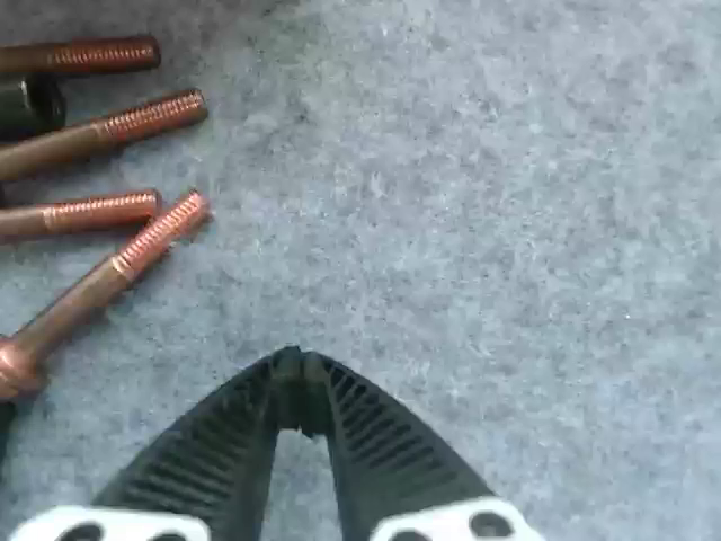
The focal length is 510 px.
The depth of pixel (x=417, y=331) is 14.1 cm.
Pixel (x=655, y=115) is at a depth of 14.7 cm.
The range from the camera to pixel (x=311, y=192) is 14.9 cm.
The distance from pixel (x=311, y=192) to pixel (x=448, y=436) is 7.9 cm.
From the viewpoint of this photo, pixel (x=143, y=400) is 14.1 cm away.
Pixel (x=448, y=436) appears at a camera distance of 13.7 cm.
